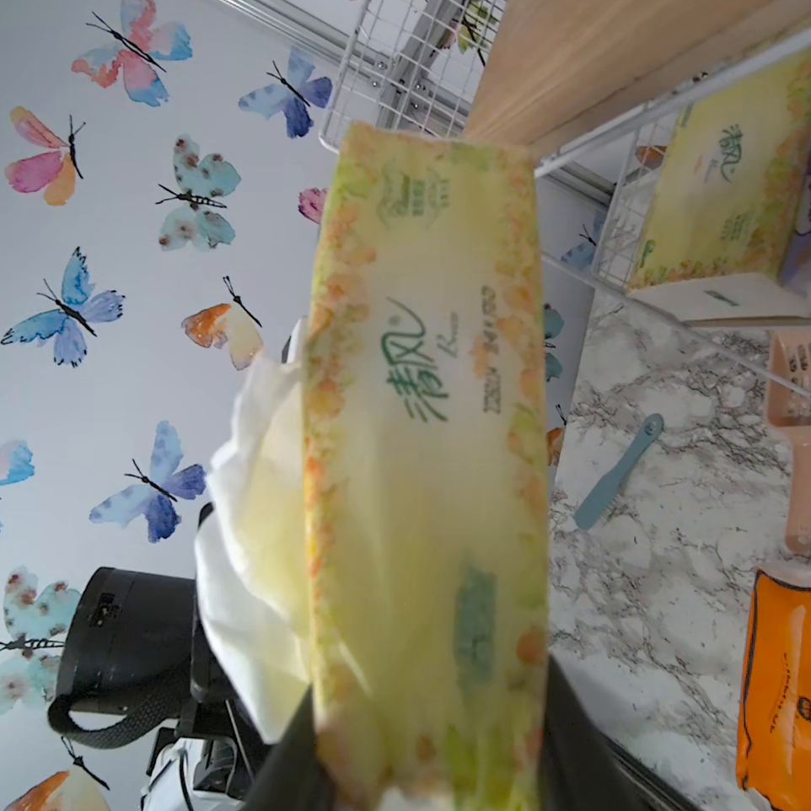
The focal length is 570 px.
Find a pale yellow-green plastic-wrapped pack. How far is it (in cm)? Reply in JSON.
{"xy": [426, 443], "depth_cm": 8.2}
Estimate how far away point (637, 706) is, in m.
0.59
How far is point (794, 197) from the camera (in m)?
0.24
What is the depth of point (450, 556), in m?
0.08
